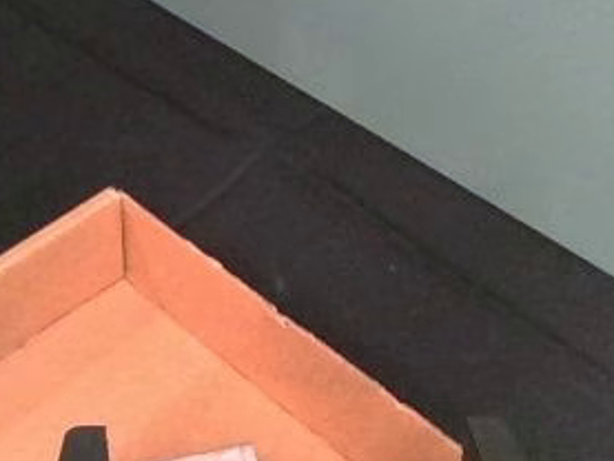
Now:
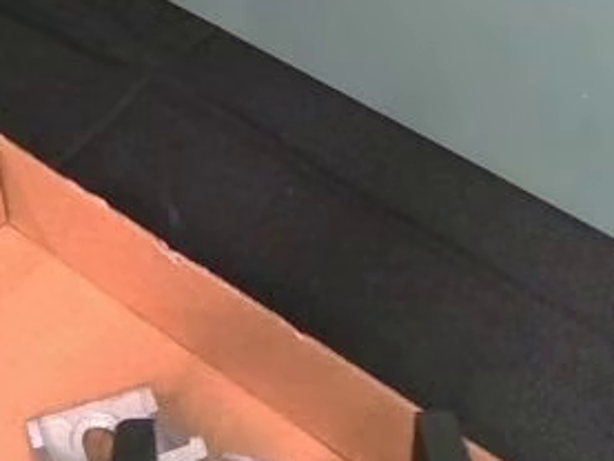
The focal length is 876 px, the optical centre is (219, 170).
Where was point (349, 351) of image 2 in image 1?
[442, 427]
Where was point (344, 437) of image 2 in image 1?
out of view
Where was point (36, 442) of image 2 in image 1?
out of view
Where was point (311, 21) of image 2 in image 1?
[414, 102]
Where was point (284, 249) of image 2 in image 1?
[383, 323]
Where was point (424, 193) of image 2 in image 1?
[523, 279]
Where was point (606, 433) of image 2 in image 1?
out of view
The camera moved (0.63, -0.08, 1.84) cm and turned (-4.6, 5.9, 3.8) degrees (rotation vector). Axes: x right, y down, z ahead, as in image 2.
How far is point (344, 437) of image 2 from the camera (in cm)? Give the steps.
Match in image 1: out of view, so can't triangulate
Depth ≈ 23.9 cm
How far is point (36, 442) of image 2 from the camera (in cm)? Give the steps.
Match in image 1: out of view, so can't triangulate
Depth ≈ 22.7 cm
